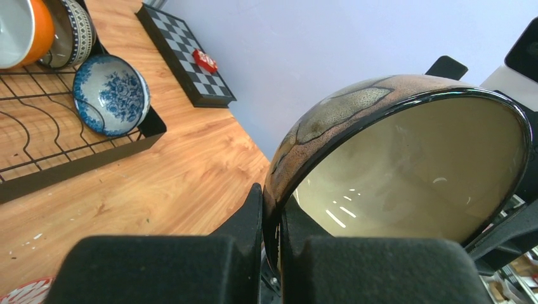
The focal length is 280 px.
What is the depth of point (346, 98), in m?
0.109
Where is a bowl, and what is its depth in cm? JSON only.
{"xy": [111, 96], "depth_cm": 44.1}
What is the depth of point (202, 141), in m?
0.632
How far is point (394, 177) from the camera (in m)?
0.167
